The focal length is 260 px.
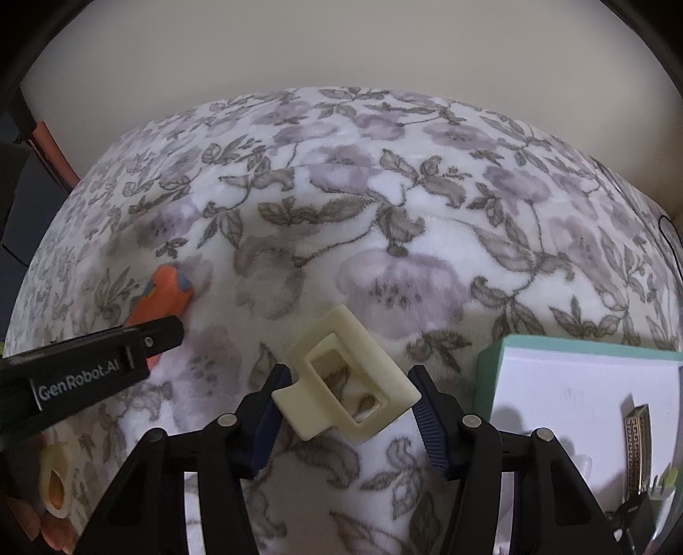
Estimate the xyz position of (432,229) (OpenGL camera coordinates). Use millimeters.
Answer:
(55, 46, -159)

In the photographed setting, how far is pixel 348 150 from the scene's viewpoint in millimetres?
205

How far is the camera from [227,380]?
13.5cm

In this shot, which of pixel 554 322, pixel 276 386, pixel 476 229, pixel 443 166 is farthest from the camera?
pixel 443 166

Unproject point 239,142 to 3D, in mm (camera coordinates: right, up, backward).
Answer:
(-119, 176, -236)

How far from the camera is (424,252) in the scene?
0.507 feet

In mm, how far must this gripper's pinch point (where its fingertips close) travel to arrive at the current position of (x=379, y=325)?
31

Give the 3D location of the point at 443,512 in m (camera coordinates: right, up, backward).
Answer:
(0.050, -0.109, -0.096)

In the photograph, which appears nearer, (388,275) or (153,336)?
(153,336)

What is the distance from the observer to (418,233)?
6.28 inches

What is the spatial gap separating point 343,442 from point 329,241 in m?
0.119

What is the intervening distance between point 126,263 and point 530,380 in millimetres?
329

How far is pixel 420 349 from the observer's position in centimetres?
13.3

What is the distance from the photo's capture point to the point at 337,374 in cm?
13.2

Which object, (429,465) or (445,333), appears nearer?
(429,465)

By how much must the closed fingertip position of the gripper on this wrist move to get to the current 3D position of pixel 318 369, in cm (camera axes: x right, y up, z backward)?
(-1.4, 0.5, 1.1)

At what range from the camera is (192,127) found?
0.290 meters

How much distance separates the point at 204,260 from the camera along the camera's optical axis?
17.1cm

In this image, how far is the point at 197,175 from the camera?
22.1 centimetres

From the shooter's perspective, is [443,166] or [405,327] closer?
[405,327]

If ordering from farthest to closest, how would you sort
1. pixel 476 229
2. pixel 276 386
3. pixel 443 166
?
pixel 443 166, pixel 476 229, pixel 276 386

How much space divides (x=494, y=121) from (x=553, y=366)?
284 mm

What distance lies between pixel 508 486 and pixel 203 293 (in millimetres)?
220

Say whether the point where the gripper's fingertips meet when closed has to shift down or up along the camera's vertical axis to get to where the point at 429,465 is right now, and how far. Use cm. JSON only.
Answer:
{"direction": "down", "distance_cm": 4.6}

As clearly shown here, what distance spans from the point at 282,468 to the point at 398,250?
0.463ft

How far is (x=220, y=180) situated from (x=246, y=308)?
0.143 metres

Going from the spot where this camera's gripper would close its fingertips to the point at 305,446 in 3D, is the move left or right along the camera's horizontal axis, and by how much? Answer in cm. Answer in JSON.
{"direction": "left", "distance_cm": 2.2}
